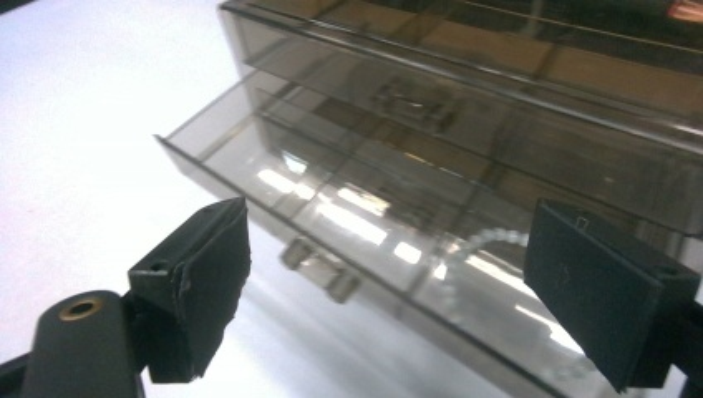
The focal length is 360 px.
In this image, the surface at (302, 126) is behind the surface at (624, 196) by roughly 3.6 in.
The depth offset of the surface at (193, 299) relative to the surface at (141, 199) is -7.1 in.
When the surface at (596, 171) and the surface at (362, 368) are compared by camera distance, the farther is the surface at (362, 368).
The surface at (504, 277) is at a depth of 7.6 in.
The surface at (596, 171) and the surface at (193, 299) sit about 5.3 in from each other.
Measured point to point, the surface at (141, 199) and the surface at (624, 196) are 10.5 in apart.
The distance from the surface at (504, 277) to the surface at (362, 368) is 3.5 in.
